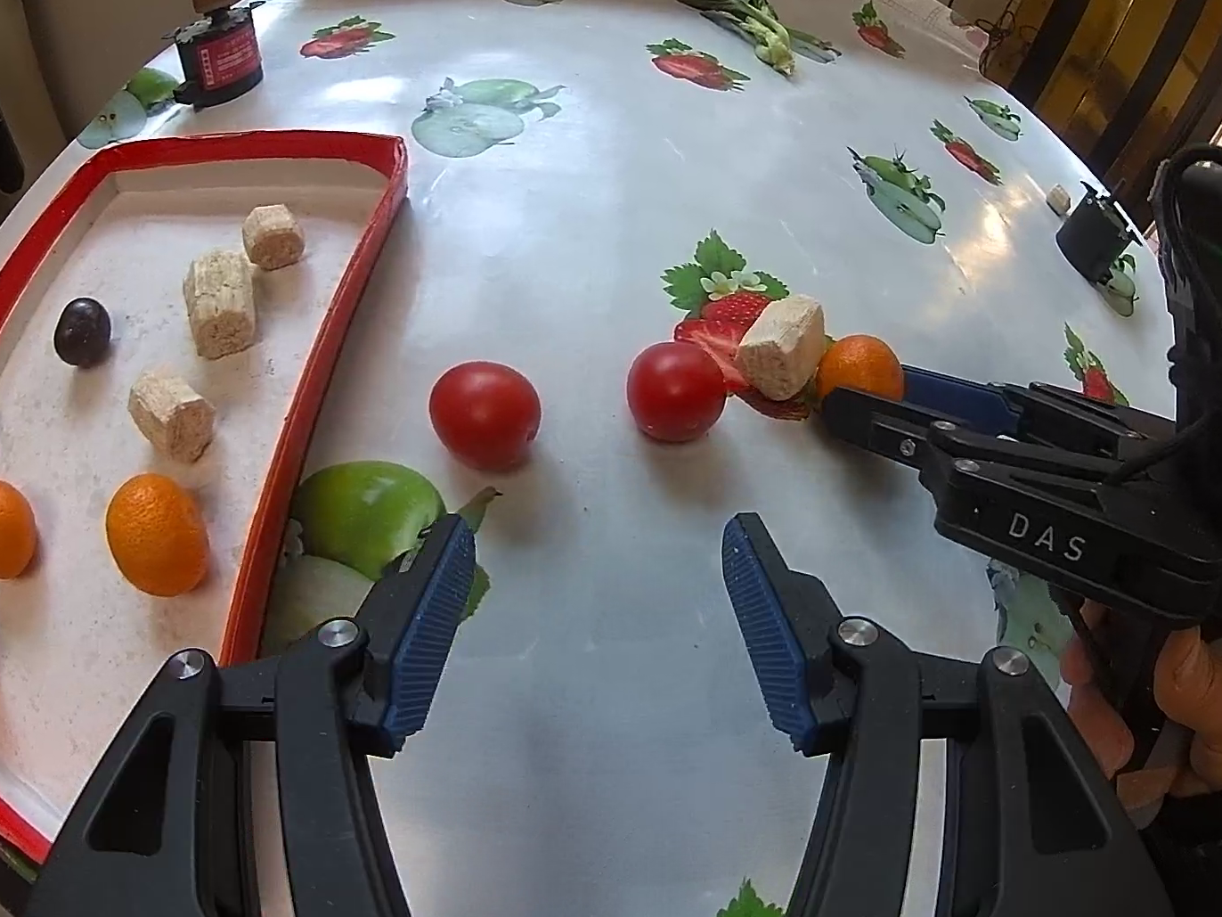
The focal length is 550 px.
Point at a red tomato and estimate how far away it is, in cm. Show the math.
Position in the image: (483, 407)
Edges: (429, 396), (536, 432)
Span in the image = √((536 − 429)² + (432 − 396)²) = 113 px
True span ≈ 3.3 cm
Depth = focal length × true span ÷ span in the image = 550 × 3.3 ÷ 113 = 16.1 cm
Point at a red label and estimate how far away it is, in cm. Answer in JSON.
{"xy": [225, 58], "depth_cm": 25.0}
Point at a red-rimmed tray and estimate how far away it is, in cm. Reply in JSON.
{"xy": [142, 207], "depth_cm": 20.7}
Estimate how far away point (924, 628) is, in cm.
15.6
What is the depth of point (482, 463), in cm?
15.7
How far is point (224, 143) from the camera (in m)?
0.203
